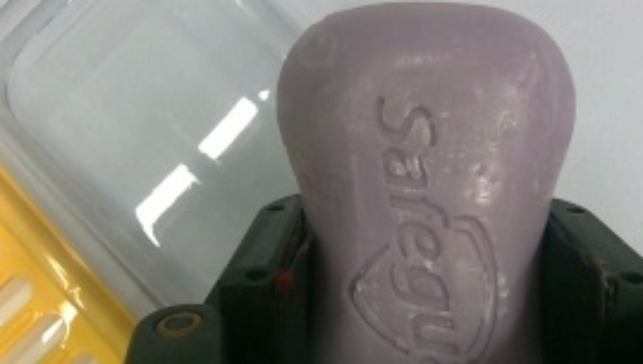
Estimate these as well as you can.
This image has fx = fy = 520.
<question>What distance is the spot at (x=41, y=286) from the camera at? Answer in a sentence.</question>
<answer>Along the camera's viewing axis, the spot at (x=41, y=286) is 0.176 metres out.</answer>
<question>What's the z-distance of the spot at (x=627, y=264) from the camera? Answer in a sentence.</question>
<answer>In camera coordinates, the spot at (x=627, y=264) has a depth of 0.068 metres.</answer>
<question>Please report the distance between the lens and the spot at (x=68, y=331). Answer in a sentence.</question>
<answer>Measured from the camera, the spot at (x=68, y=331) is 0.173 metres away.</answer>
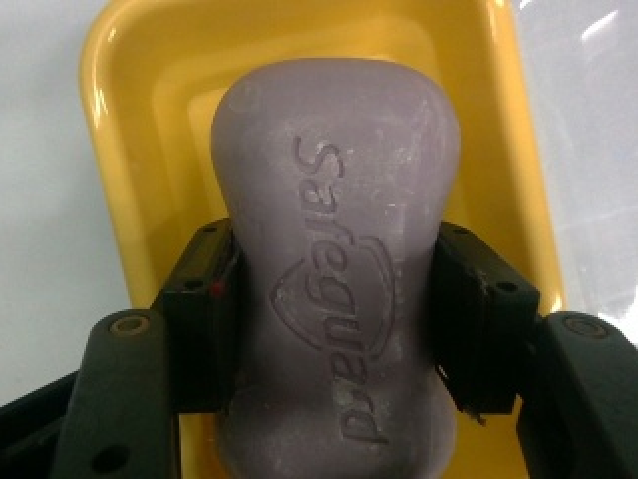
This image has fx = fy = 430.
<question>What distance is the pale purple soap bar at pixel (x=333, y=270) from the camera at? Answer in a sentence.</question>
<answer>Along the camera's viewing axis, the pale purple soap bar at pixel (x=333, y=270) is 0.070 metres out.</answer>
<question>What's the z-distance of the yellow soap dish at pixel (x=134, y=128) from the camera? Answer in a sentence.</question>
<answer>In camera coordinates, the yellow soap dish at pixel (x=134, y=128) has a depth of 0.092 metres.</answer>
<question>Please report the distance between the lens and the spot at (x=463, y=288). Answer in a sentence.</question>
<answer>Measured from the camera, the spot at (x=463, y=288) is 0.076 metres away.</answer>
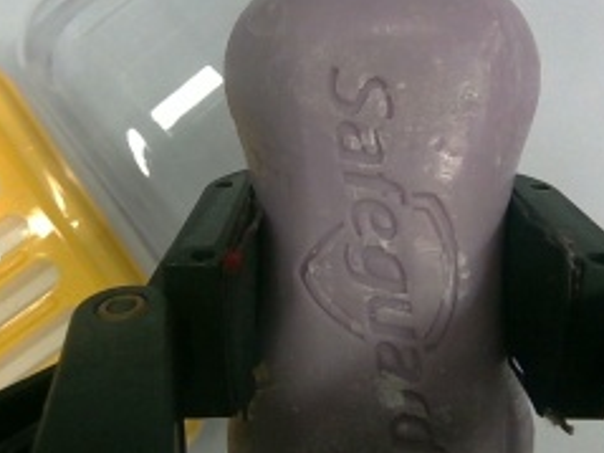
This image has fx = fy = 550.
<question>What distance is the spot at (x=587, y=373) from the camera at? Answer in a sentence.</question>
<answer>Along the camera's viewing axis, the spot at (x=587, y=373) is 0.072 metres out.</answer>
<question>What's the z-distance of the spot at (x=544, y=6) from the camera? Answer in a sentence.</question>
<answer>In camera coordinates, the spot at (x=544, y=6) has a depth of 0.180 metres.</answer>
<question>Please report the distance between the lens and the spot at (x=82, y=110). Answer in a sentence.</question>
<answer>Measured from the camera, the spot at (x=82, y=110) is 0.183 metres away.</answer>
